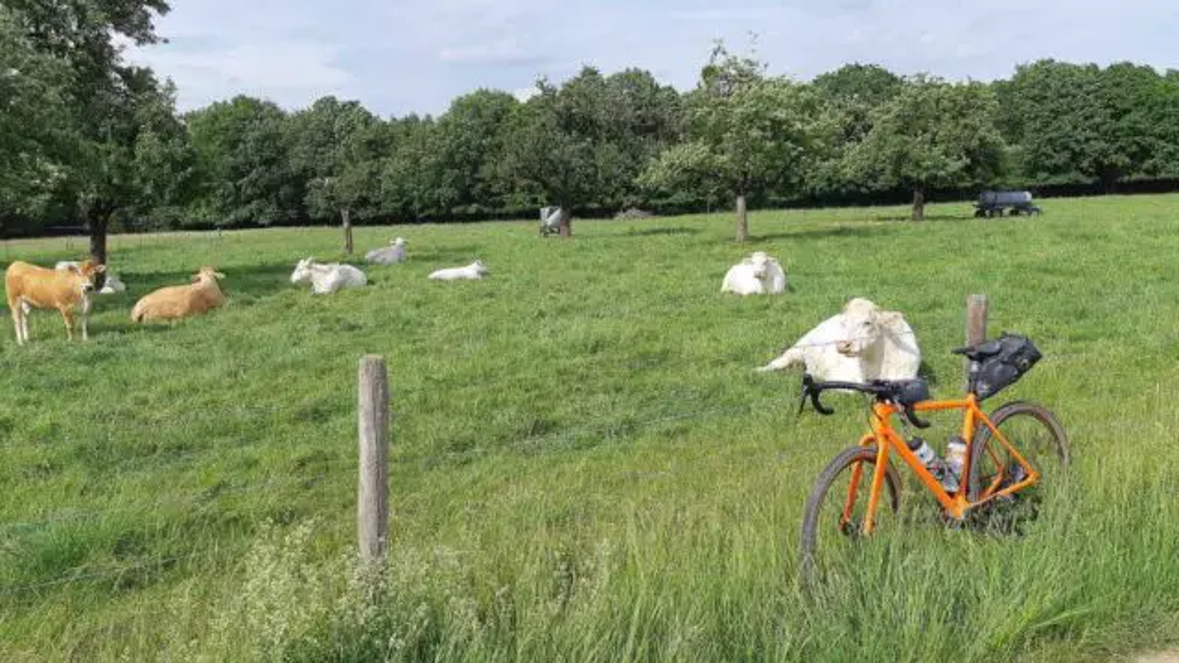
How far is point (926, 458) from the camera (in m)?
5.344
